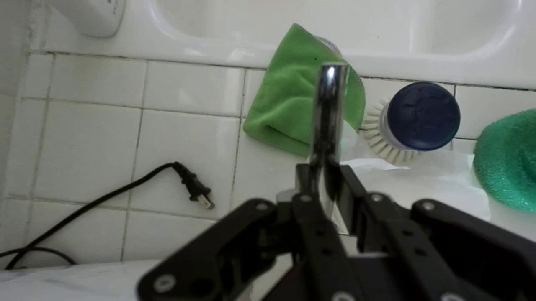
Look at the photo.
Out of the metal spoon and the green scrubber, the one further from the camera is the green scrubber.
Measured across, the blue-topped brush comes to 6 centimetres.
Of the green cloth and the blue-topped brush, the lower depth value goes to the blue-topped brush.
